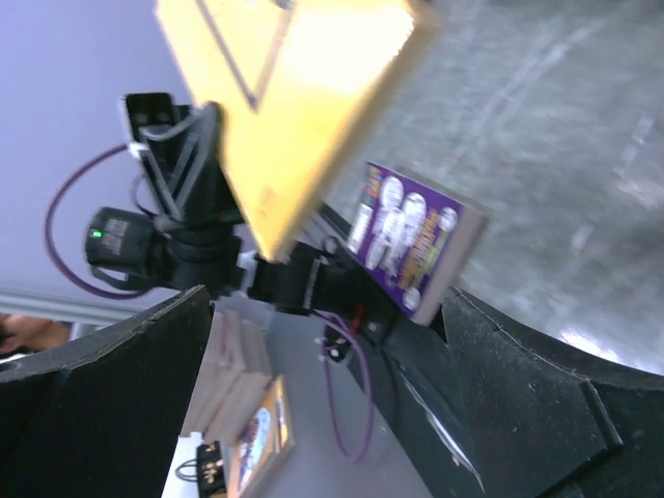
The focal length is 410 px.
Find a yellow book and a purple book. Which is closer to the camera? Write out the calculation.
Yellow book: pixel (303, 73), depth ≈ 16.9 cm
Purple book: pixel (413, 233), depth ≈ 45.9 cm
Compare the depths: 16.9 < 45.9
Closer: yellow book
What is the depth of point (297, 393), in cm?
65.3
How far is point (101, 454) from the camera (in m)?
0.083
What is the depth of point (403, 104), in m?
0.594
